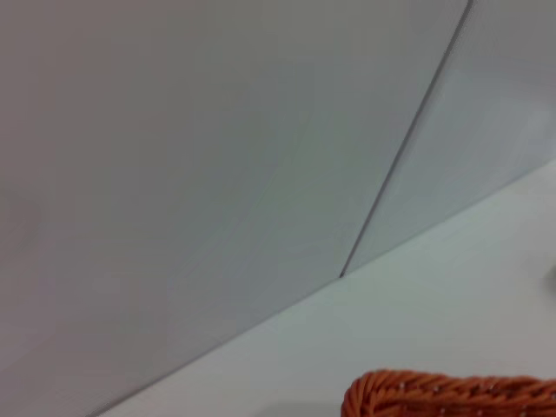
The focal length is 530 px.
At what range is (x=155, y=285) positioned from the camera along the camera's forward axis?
0.269 m

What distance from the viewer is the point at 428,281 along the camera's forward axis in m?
0.448

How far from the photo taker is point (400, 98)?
0.310 metres

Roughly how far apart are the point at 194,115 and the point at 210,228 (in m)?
0.073

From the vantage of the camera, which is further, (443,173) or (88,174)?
(443,173)

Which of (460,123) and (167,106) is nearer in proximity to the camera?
(167,106)

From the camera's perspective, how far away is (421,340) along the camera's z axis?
39.6cm

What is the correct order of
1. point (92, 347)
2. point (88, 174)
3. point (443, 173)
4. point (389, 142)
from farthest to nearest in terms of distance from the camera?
point (443, 173)
point (389, 142)
point (92, 347)
point (88, 174)

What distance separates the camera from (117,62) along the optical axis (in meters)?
0.176

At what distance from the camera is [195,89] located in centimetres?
20.5

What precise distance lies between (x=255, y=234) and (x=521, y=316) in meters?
0.263

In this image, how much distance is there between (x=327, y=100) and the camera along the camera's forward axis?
26.4cm

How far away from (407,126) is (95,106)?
0.704 feet

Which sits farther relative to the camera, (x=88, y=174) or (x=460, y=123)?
(x=460, y=123)

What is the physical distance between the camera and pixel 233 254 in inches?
11.76

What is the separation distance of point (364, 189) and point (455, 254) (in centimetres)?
17.1

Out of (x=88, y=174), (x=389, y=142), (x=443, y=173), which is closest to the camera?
(x=88, y=174)

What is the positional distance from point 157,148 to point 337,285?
9.88 inches

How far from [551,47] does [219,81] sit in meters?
0.313

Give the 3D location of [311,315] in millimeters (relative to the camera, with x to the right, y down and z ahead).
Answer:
(29, 79, 395)

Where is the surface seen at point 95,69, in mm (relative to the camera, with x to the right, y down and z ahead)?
(-57, -46, 172)

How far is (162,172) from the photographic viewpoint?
221 millimetres

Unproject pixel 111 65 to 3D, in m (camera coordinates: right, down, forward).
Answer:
(-0.053, -0.048, 0.175)
